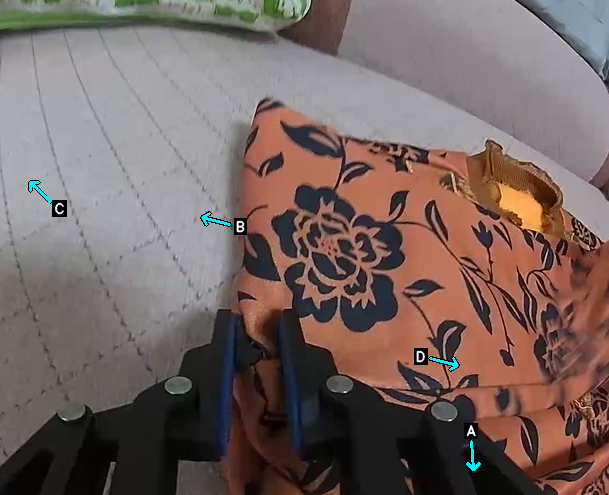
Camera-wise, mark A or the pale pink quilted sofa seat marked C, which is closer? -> Mark A
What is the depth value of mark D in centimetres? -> About 13.3cm
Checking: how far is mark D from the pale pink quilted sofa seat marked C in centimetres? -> About 22.2cm
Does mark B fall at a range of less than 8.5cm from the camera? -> No
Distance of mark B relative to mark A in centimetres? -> About 14.6cm
